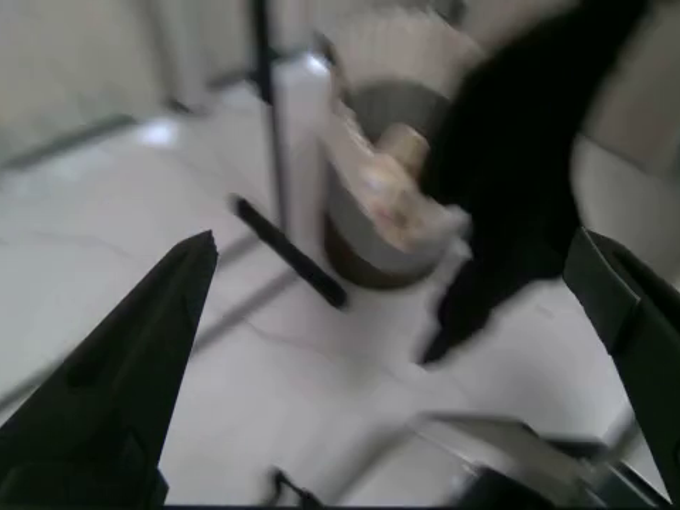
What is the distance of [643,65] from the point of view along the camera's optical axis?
1.26 m

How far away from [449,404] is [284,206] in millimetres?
528

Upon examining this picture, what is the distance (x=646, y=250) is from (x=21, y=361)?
4.903ft

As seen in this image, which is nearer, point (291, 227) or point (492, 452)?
point (492, 452)

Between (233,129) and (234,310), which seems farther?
(233,129)

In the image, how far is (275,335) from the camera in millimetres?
989

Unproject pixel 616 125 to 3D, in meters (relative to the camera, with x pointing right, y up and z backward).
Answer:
(0.851, 0.398, -1.375)

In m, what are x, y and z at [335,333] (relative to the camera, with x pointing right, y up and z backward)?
(-0.010, -0.171, -1.000)

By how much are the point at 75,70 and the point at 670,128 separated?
1629mm

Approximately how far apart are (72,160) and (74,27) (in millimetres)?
332

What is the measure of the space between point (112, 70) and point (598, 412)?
1.44 metres

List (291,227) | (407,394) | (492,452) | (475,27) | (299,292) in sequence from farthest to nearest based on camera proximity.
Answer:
(475,27) > (291,227) > (299,292) > (407,394) > (492,452)

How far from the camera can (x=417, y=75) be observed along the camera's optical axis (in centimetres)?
103.8

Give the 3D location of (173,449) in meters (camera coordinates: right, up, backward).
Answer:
(-0.302, -0.355, -0.840)

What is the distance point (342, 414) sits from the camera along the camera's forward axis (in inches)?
35.36

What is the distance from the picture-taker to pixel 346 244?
3.060 ft

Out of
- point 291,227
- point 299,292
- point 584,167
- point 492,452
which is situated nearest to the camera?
point 492,452

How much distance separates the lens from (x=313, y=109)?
146.6 centimetres

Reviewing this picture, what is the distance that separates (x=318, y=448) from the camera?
0.86m

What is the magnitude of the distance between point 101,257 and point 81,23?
579mm

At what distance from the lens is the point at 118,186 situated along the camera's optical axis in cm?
121.9

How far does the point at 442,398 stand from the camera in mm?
928

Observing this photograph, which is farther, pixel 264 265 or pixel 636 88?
pixel 636 88
